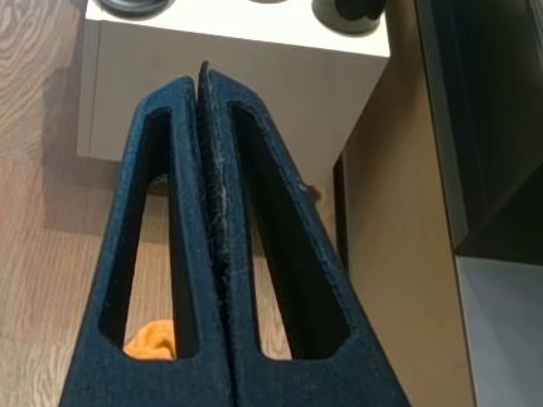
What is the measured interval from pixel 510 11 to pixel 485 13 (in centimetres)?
5.2

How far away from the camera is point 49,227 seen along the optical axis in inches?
48.73

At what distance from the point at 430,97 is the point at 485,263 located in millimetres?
219

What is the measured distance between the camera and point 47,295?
1.177 m

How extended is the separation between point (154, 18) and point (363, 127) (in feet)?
1.326

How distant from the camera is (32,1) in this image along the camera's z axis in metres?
1.472

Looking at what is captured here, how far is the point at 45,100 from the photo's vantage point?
136.4cm

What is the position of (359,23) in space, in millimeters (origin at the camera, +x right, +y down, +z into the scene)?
(104, -229, 1032)

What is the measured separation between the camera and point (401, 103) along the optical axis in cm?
111.9

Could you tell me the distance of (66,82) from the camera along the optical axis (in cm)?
139.4

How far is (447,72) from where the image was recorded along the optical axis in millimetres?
1020

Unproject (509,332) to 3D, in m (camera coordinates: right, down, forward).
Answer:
(0.232, 0.127, 0.879)

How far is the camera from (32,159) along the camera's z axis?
129.3 centimetres

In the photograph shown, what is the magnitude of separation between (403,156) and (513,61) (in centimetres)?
23.5

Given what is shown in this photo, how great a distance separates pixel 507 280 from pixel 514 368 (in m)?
0.099

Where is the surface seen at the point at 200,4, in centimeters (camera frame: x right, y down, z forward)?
(-9.4, -25.3, 100.2)

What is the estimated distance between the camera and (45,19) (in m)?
1.457
